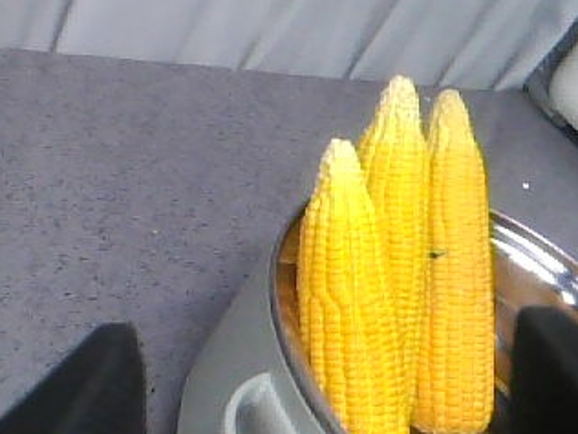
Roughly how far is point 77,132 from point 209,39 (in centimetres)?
18.0

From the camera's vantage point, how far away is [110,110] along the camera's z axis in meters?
0.69

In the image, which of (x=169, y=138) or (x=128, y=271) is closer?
(x=128, y=271)

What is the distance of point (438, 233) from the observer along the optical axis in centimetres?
47.5

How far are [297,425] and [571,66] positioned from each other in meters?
0.74

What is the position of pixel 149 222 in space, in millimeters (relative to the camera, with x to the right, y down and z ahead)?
(-94, 4, 614)

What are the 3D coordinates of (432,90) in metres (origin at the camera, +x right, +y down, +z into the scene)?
(0.155, -0.136, 0.966)

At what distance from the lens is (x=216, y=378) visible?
424 mm

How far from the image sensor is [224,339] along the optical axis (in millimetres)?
433

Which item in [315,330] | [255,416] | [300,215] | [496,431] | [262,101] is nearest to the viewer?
[255,416]

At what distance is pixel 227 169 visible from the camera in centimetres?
69.9

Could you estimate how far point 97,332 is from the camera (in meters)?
0.11

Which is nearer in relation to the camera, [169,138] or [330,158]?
[330,158]

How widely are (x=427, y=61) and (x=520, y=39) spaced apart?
4.73 inches

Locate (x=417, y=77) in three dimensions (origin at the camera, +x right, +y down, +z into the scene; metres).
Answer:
(0.138, -0.148, 0.956)

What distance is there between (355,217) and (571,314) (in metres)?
0.17

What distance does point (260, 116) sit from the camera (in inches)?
30.73

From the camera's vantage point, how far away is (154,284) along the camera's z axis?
0.57m

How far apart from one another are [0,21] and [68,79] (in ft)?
0.21

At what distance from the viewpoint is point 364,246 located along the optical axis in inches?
16.13

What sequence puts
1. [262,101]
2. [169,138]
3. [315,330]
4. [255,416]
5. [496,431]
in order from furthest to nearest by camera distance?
[262,101]
[169,138]
[496,431]
[315,330]
[255,416]

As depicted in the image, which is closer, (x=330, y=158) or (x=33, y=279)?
(x=330, y=158)

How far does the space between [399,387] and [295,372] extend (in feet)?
0.21
